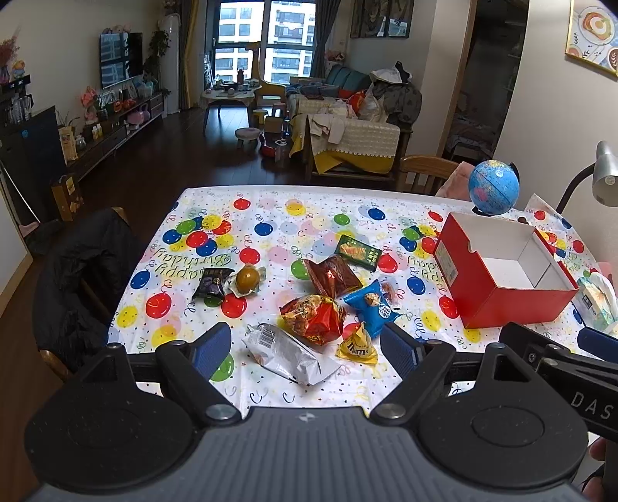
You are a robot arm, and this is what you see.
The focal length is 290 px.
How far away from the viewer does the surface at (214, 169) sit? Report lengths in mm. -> 2424 mm
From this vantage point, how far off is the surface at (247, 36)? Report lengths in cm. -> 371.8 cm
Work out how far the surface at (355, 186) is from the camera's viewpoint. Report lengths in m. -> 2.307 m
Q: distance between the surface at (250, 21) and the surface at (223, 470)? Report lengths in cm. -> 533.0 cm
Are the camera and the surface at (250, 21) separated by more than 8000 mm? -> no
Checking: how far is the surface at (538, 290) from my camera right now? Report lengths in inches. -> 14.8 in
